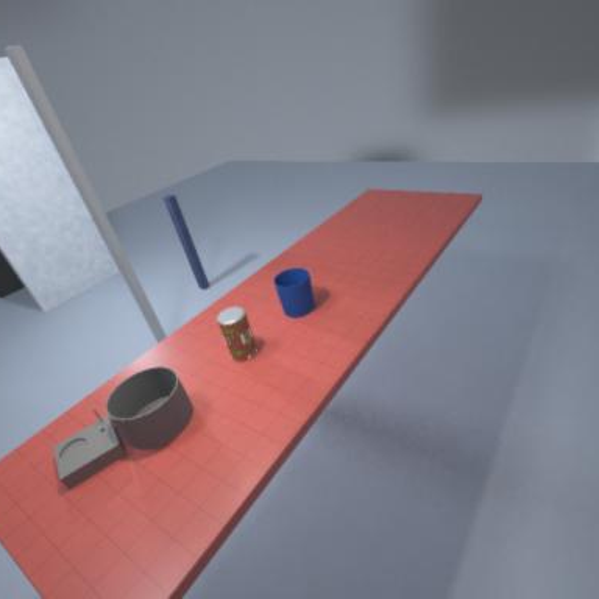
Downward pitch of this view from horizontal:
32°
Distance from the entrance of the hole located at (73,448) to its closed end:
0.2 inches
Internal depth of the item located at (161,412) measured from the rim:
3.4 inches
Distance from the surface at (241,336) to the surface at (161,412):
9.4 inches
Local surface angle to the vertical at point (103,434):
89°
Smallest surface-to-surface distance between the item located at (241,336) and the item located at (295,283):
5.0 inches
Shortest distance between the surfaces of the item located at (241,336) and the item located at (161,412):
5.4 inches
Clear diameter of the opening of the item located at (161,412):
5.3 inches
